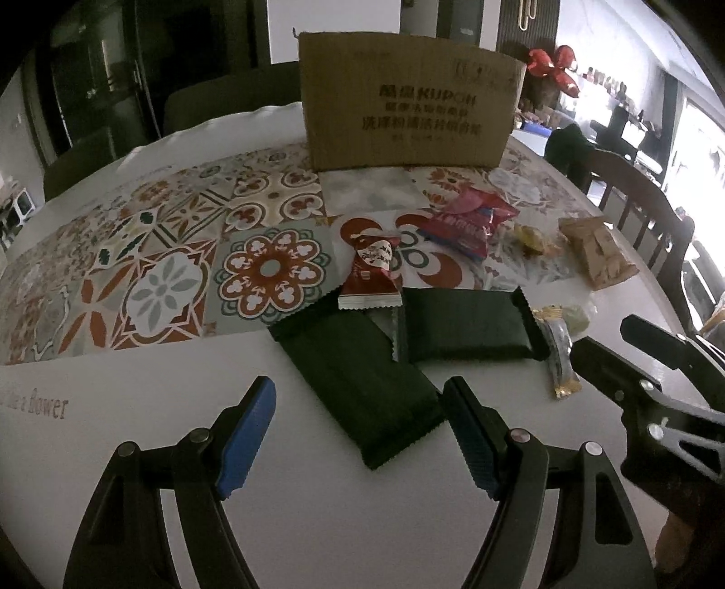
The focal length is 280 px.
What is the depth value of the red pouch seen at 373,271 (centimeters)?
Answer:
The red pouch seen at 373,271 lies at roughly 15.3 cm from the camera.
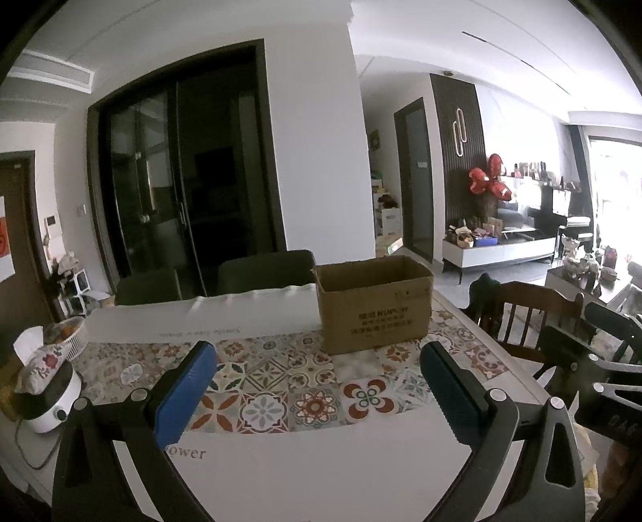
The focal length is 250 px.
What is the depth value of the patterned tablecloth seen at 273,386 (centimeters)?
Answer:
The patterned tablecloth seen at 273,386 lies at roughly 43.2 cm from the camera.
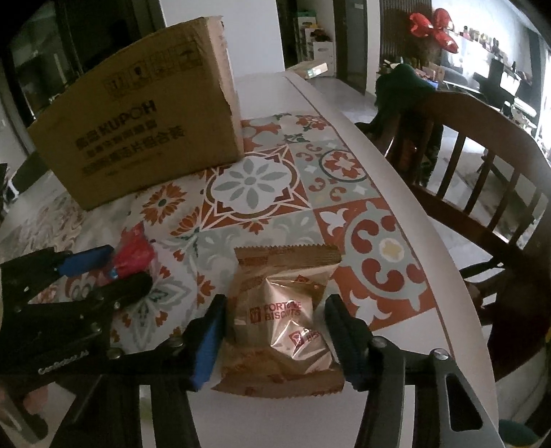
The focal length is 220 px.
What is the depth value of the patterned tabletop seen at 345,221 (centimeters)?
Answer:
The patterned tabletop seen at 345,221 lies at roughly 16.0 cm from the camera.
